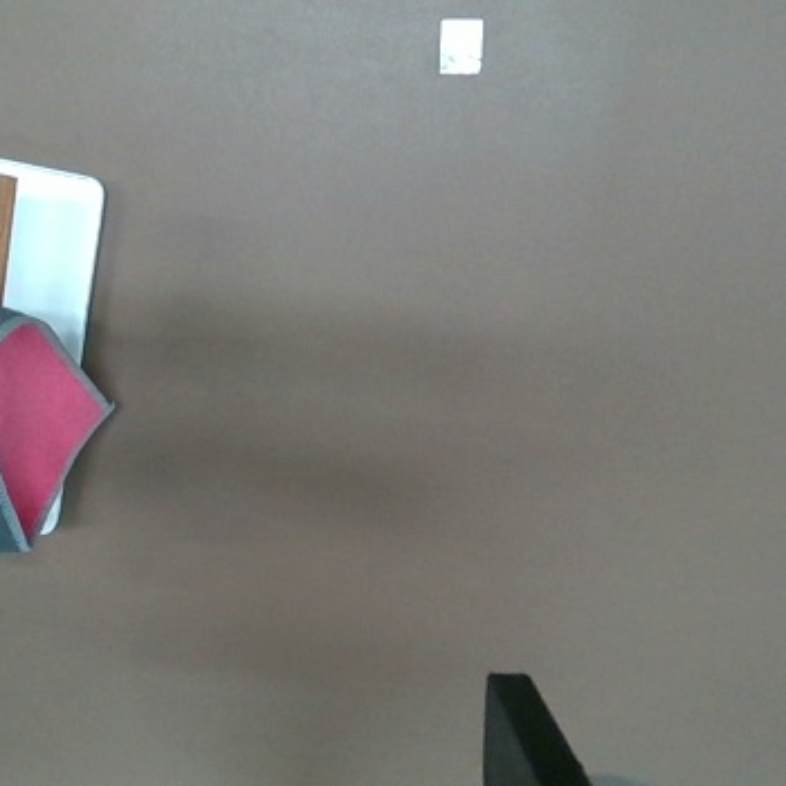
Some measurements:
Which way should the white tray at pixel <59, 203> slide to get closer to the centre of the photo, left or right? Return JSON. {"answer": "right"}
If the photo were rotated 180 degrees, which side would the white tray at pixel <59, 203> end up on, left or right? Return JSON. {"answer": "right"}
